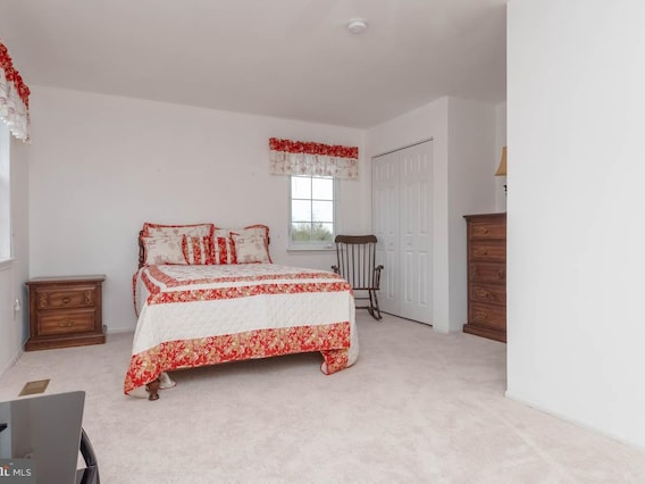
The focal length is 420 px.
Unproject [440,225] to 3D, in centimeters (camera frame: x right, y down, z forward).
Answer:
(122, -17, 436)

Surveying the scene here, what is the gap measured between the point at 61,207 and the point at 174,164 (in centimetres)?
115

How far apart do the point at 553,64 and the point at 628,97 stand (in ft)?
1.52

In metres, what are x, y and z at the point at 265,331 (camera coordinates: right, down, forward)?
(-0.39, 0.61, 2.86)

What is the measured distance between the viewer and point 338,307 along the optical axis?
3.10m

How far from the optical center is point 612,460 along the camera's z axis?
71.3 inches

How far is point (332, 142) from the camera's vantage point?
5.38 metres

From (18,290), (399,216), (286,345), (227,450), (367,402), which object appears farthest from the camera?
(399,216)

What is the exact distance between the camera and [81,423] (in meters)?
1.20

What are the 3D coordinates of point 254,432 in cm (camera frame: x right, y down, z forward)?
(-33, 94, 207)

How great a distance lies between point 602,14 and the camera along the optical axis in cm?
205

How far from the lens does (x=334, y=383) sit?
2.78m

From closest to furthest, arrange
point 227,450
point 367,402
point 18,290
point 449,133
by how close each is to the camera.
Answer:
point 227,450, point 367,402, point 18,290, point 449,133

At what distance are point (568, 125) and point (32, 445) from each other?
2.59m

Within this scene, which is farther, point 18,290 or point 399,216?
point 399,216

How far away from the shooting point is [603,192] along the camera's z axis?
6.72 ft

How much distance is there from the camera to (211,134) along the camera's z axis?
184 inches

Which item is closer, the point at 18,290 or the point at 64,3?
the point at 64,3

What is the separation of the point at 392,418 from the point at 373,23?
2.47m

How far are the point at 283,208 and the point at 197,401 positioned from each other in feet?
9.70

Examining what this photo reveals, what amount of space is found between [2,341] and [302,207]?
10.7ft

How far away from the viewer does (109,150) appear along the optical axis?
4232 millimetres

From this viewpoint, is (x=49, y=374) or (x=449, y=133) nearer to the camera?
(x=49, y=374)
